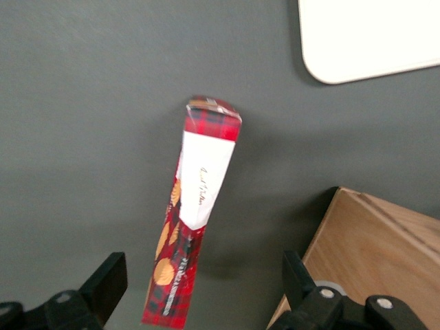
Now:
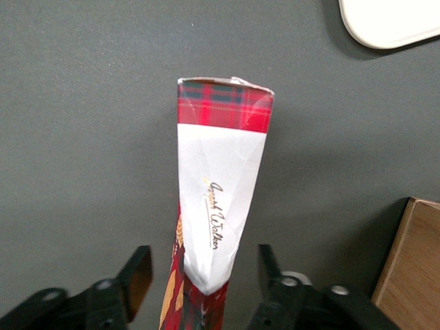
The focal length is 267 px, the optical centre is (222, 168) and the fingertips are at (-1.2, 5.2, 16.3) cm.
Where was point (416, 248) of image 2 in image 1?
[336, 222]
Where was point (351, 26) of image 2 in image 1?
[308, 66]
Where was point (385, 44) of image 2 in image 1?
[330, 80]
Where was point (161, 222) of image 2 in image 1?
[160, 187]
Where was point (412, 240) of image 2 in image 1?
[334, 216]
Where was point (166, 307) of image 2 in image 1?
[161, 244]
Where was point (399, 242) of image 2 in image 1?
[326, 216]
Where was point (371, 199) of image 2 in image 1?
[312, 185]
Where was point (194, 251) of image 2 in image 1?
[187, 205]
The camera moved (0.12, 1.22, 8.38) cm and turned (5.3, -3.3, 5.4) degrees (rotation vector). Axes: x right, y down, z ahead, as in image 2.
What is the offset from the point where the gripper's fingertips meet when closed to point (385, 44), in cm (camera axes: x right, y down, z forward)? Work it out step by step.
Same point in image 1: (330, 80)
Lens distortion: small
With the camera's turn undone = (330, 80) rotated by (-5.3, 3.3, -5.4) degrees = (337, 95)
Disparity in y = 95 - 44 = 51 px
Pixels from centre = 95 - 168 = -73 px
Depth = (focal length · move down - pixels from centre · move ahead) / disparity = (267 · 1.22 - (-73) · 8.38) / 51 = (325.74 - (-611.74)) / 51 = 937.48 / 51 = 18.4 cm
Right of the camera = (x - centre x) · depth / focal length = (385 - 222) · 18.4 / 267 = 11.2 cm
Down from the camera = (y - centre y) · depth / focal length = (44 - 168) · 18.4 / 267 = -8.5 cm
From the fingertips = (right, down, depth) - fingertips = (11.2, -8.5, 18.4) - (-1.2, 5.2, 16.3) = (12.4, -13.7, 2.1) cm
If I closed now, would that point be between the fingertips? no
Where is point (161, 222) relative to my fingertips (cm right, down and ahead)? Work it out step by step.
Same point in image 1: (160, 187)
Lens distortion: small
With the camera's turn undone = (160, 187) rotated by (-5.3, 3.3, -5.4) degrees = (179, 217)
Disparity in x = 179 - 161 = 18 px
Pixels from centre = 179 - 222 = -43 px
Depth = (focal length · move right - pixels from centre · move ahead) / disparity = (267 · 0.12 - (-43) · 8.38) / 18 = (32.04 - (-360.34)) / 18 = 392.38 / 18 = 21.8 cm
Right of the camera = (x - centre x) · depth / focal length = (161 - 222) · 21.8 / 267 = -5.0 cm
Down from the camera = (y - centre y) · depth / focal length = (222 - 168) · 21.8 / 267 = 4.4 cm
From the fingertips = (right, down, depth) - fingertips = (-5.0, 4.4, 21.8) - (-1.2, 5.2, 16.3) = (-3.8, -0.8, 5.5) cm
If I closed now, would that point be between the fingertips? no
